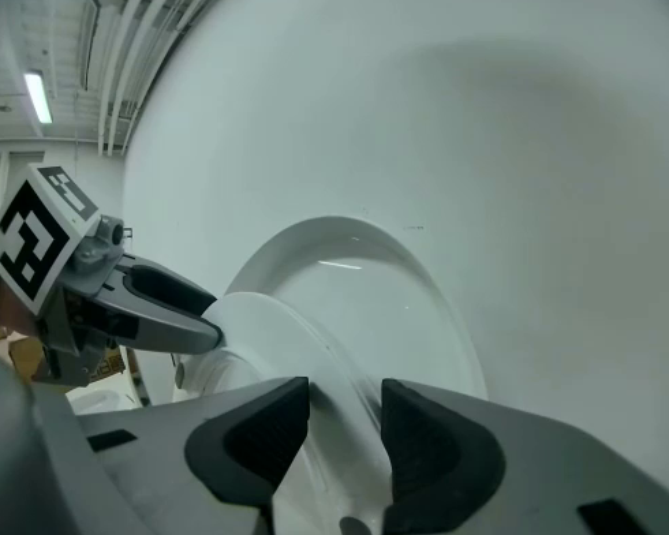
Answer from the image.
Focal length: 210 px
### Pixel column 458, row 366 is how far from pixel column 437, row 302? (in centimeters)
6.0 cm

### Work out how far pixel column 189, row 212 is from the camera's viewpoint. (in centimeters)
58.9 cm

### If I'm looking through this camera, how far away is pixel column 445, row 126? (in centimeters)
20.5 cm

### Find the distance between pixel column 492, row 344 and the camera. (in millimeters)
178 mm

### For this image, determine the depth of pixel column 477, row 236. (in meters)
0.194 m

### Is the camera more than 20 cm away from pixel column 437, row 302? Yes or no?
no

